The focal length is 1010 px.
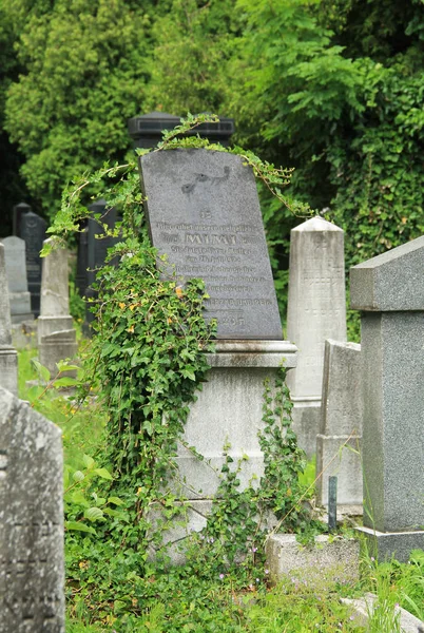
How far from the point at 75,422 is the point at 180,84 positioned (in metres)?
15.0

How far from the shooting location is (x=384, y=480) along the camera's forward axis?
5.34 m

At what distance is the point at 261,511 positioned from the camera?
17.6ft

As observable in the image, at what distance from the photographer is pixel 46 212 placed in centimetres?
3153

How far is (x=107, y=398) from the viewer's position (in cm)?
554

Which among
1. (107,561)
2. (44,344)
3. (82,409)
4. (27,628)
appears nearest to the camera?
(27,628)

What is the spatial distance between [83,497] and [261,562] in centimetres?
97

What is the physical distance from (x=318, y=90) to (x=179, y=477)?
9.77 metres

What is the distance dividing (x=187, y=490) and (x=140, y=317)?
3.06 ft

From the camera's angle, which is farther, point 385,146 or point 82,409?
point 385,146

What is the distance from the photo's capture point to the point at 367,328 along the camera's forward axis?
5.50 metres

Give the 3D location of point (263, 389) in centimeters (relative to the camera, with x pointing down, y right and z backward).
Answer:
(40, 28, -550)

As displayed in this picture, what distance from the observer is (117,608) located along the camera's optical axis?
15.0 feet

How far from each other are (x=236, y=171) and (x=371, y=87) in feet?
28.2

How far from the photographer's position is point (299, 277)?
886 cm

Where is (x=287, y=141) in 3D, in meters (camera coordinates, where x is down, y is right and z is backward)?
(-2.73, 1.18, -15.84)

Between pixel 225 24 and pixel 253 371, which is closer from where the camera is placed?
pixel 253 371

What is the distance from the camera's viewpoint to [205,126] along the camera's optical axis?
35.6ft

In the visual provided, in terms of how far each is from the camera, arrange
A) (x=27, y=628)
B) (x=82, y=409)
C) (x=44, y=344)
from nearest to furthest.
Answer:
(x=27, y=628)
(x=82, y=409)
(x=44, y=344)

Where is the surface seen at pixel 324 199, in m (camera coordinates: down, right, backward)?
(-1.85, 1.78, -16.12)

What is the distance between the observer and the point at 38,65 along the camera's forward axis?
97.0 ft

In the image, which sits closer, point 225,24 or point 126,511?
point 126,511

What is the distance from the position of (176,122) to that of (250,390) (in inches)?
244
